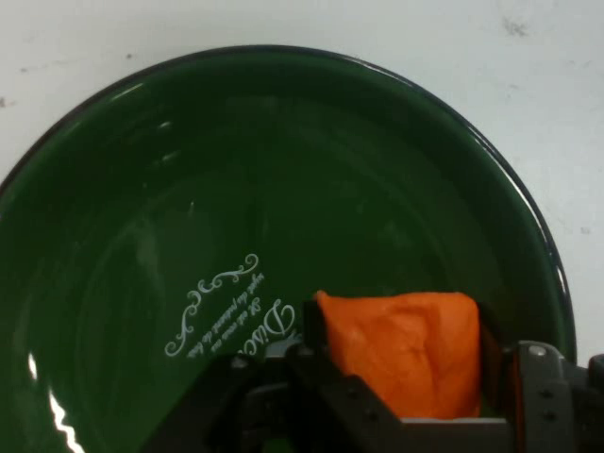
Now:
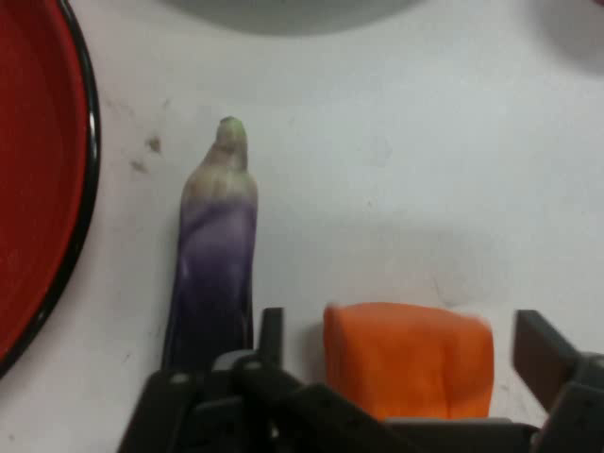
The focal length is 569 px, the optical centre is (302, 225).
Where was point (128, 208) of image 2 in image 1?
out of view
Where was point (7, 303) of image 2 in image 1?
out of view
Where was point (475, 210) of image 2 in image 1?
out of view
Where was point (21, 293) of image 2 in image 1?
out of view
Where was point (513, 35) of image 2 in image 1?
out of view
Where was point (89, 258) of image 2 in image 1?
out of view
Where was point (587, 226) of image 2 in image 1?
out of view
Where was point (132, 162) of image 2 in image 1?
out of view
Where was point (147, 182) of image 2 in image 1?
out of view
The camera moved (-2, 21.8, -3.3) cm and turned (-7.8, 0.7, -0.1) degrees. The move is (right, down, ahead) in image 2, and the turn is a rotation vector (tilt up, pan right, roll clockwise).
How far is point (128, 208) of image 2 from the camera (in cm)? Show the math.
Match in image 1: out of view, so can't triangulate
Depth by eye ~ 24.4 cm
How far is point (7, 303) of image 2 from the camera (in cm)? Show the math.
Match in image 1: out of view, so can't triangulate
Depth by eye ~ 22.2 cm
